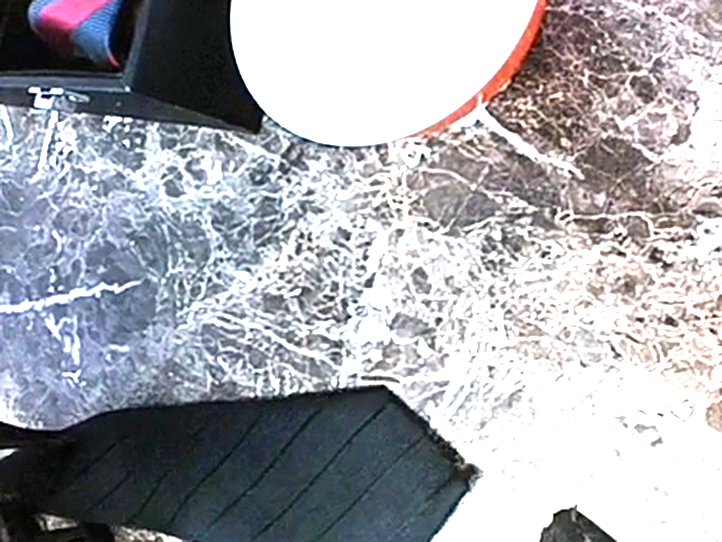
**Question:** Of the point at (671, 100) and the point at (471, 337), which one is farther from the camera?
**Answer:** Comparing the point at (471, 337) with the point at (671, 100), the object at greater depth is the point at (471, 337).

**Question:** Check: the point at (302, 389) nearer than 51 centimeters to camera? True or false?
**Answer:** true

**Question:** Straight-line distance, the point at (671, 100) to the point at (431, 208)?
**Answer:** The straight-line distance between the point at (671, 100) and the point at (431, 208) is 9.5 centimeters.

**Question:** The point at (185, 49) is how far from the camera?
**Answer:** Relative to the camera, the point at (185, 49) sits at a depth of 23.9 centimeters.

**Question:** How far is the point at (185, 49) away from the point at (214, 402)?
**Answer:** The real-world distance between the point at (185, 49) and the point at (214, 402) is approximately 15.6 centimeters.

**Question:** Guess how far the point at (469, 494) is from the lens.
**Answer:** The camera sees the point at (469, 494) at a depth of 22.7 centimeters.

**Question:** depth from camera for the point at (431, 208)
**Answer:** Measured from the camera, the point at (431, 208) is 24.2 centimeters away.

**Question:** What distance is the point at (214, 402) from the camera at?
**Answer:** The distance between the lens and the point at (214, 402) is 29.1 centimeters.

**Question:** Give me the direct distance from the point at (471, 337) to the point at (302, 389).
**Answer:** The vector from the point at (471, 337) to the point at (302, 389) has a length of 7.7 centimeters.

